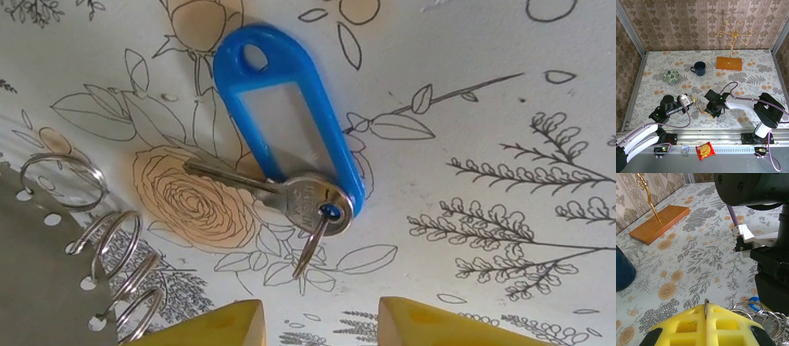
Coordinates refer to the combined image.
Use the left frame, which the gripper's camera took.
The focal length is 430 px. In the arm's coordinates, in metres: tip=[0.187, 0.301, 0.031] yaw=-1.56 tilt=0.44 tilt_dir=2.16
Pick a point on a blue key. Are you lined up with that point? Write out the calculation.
Blue key: at (287, 126)
Spot straight below the gripper: (350, 251)
Gap right in the image ≈ -0.015 m
Gap up in the image ≈ 0.037 m
Image right, in the arm's axes = (cos(yaw), sin(yaw)) = (cos(-1.56), sin(-1.56)) = (0.011, -1.000)
Image up, in the arm's axes = (-sin(yaw), cos(yaw)) = (1.000, 0.011)
Move = gap right × image right + gap up × image up = -0.015 × (0.011, -1.000) + 0.037 × (1.000, 0.011) = (0.037, 0.015) m
Goal = tip + move = (0.187, 0.301) + (0.037, 0.015) = (0.224, 0.316) m
Length of the move = √(0.037² + 0.015²) = 0.040 m
Lined up (within 0.02 m)? 0.040 ≥ 0.02, so no
